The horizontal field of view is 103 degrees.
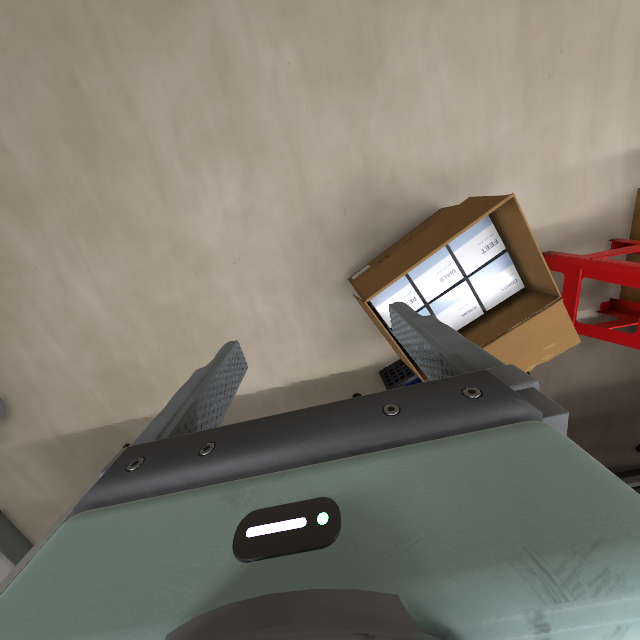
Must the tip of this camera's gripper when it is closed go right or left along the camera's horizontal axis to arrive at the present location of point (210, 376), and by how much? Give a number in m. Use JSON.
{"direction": "left", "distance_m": 0.056}

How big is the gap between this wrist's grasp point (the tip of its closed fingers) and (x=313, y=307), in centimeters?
94.3

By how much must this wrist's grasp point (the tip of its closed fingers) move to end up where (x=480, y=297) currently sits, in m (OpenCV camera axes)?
(0.530, -0.086, 0.643)

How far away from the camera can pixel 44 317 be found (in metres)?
1.11

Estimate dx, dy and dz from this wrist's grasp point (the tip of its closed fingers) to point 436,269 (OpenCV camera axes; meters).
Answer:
(0.370, -0.172, 0.610)

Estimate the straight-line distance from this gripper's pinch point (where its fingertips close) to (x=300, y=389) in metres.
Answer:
1.13

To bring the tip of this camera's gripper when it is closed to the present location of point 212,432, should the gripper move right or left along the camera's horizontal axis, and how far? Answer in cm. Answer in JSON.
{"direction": "left", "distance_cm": 2.9}

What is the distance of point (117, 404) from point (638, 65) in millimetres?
2516

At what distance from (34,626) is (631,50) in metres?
1.68

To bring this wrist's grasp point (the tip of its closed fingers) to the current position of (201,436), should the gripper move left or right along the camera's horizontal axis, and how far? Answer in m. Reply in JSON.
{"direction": "left", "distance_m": 0.032}

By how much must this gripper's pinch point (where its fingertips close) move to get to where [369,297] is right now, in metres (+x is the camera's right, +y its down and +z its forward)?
(0.142, -0.075, 0.521)

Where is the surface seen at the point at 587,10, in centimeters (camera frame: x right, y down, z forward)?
(87.1, -100.7, 82.1)

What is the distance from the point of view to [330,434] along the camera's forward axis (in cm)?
6.2

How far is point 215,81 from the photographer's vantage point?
33.82 inches

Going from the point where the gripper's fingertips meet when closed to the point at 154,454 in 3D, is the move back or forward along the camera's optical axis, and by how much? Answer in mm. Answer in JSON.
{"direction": "back", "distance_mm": 114}

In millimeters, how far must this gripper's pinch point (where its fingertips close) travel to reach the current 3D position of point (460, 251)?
770

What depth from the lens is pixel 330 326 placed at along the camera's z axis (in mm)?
1157

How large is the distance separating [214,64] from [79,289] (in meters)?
1.02

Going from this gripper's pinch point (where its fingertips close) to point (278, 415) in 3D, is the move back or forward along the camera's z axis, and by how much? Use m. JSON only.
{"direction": "back", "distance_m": 0.111}

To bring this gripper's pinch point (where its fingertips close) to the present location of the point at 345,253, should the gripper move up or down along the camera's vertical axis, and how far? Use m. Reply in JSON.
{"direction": "up", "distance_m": 0.290}
